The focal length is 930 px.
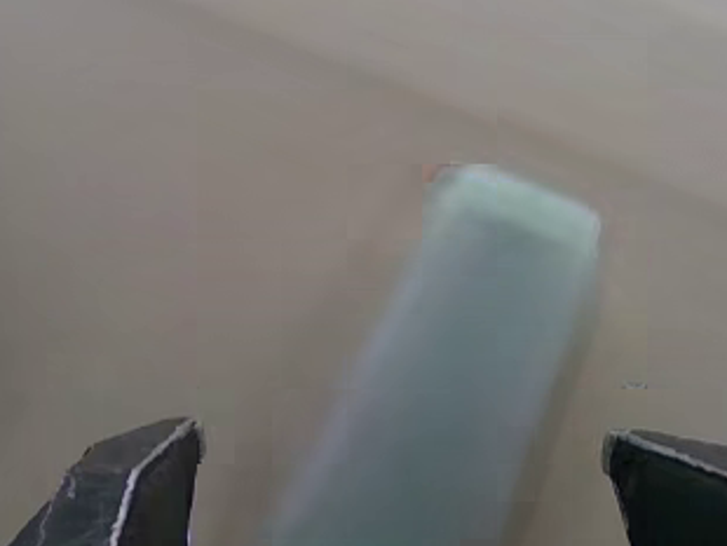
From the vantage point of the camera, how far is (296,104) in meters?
0.135

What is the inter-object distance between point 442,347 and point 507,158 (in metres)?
0.036

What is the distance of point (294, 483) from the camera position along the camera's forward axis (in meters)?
0.101

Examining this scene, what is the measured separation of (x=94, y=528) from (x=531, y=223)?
0.068 metres

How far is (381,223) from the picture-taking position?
0.126m

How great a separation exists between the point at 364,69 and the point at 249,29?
0.018 metres

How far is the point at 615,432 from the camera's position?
108mm

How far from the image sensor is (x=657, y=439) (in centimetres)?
10.1

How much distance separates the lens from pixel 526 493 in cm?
11.3

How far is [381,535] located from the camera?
9.3cm

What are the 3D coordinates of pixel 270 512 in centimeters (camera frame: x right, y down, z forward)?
(-1.0, 2.7, 10.2)

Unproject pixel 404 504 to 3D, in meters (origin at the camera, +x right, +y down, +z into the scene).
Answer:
(0.004, 0.024, 0.096)

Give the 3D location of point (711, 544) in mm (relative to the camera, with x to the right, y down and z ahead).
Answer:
(30, 24, 80)

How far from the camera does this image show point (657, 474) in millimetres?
94

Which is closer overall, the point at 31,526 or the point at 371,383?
the point at 31,526

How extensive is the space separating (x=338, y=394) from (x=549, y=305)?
0.092 ft

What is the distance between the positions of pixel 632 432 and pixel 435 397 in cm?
2.3

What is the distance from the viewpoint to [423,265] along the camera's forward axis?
11.6 centimetres
